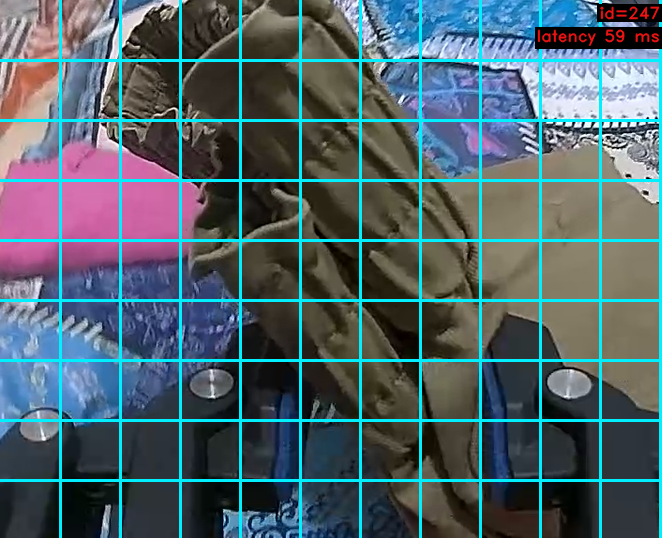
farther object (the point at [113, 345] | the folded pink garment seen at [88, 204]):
The folded pink garment seen at [88, 204]
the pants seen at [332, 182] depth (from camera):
9.0 cm
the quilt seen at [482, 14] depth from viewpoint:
56.9 cm
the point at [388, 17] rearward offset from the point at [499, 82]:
15.7 cm
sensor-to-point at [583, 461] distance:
6.9 cm
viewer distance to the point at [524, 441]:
7.8 cm
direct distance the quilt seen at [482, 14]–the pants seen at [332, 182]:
57.0 cm
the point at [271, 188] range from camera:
8.7 cm
